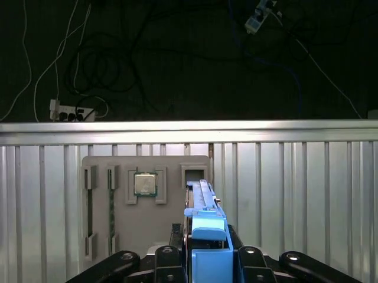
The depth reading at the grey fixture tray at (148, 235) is 38 centimeters.
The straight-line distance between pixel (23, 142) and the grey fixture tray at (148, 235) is 26 centimeters.
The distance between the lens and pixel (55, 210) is 38 centimeters.
